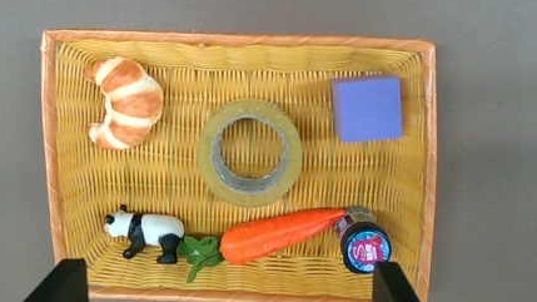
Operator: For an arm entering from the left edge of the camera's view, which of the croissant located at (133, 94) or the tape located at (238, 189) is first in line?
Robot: the croissant
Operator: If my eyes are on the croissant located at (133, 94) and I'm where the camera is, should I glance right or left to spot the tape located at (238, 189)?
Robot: right
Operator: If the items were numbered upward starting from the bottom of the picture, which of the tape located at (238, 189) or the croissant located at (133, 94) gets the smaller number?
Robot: the tape
